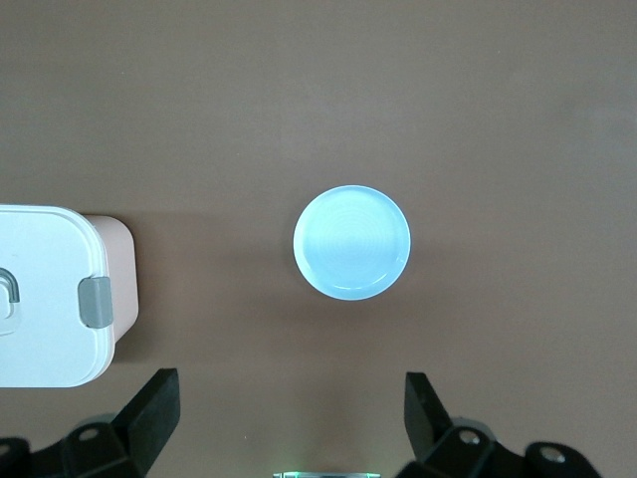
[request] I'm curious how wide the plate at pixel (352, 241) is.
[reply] 18.5 centimetres
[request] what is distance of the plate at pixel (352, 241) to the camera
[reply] 62.2 centimetres
